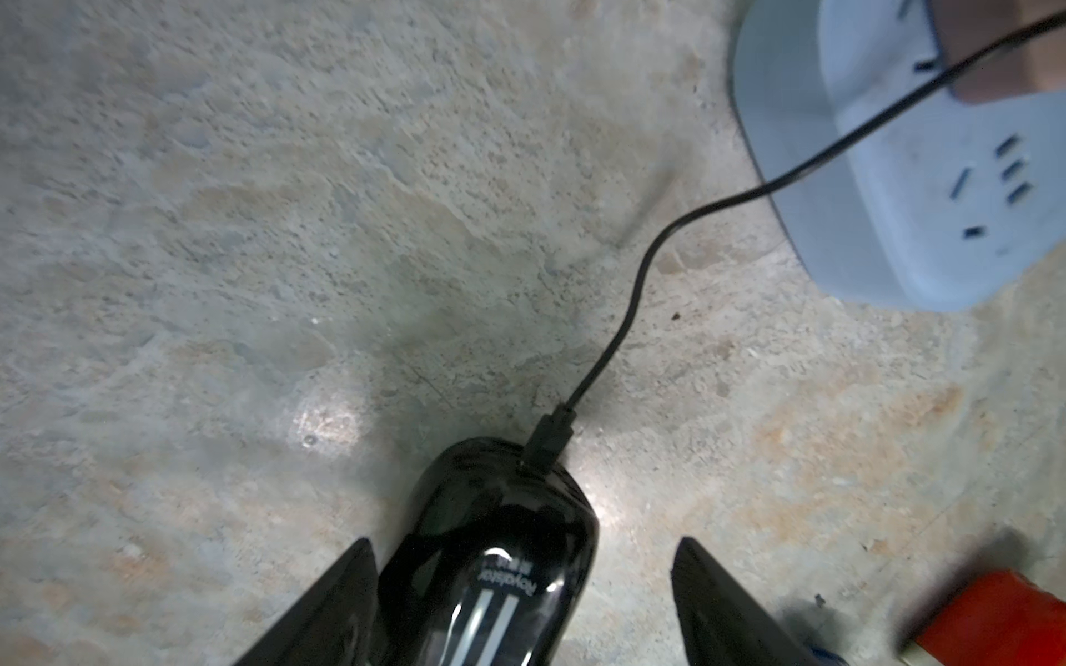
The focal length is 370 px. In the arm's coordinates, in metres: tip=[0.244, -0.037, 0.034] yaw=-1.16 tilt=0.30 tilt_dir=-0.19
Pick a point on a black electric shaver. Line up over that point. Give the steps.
Black electric shaver: at (501, 554)
Spot straight below the gripper: (526, 552)
Error right in the image ≈ -0.007 m
Error up in the image ≈ 0.006 m
Image right, in the arm's axes = (cos(yaw), sin(yaw)) = (cos(-1.16), sin(-1.16)) = (0.399, -0.917)
Image up, in the arm's axes = (-sin(yaw), cos(yaw)) = (0.917, 0.399)
Move = error right × image right + error up × image up = -0.007 × (0.399, -0.917) + 0.006 × (0.917, 0.399) = (0.003, 0.009) m
Target = tip + move = (0.244, -0.037) + (0.003, 0.009) = (0.247, -0.028) m
Distance to move = √(0.003² + 0.009²) = 0.009 m
Lined up to begin with (within 0.02 m)? 0.009 < 0.02, so yes
